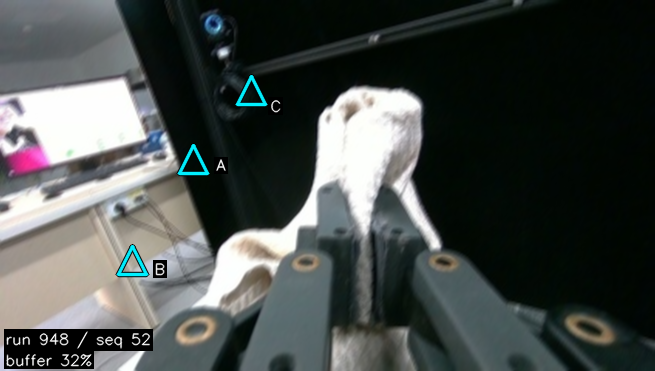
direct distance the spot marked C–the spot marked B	0.96 m
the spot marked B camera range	1.52 m
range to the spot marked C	1.27 m
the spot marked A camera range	1.39 m
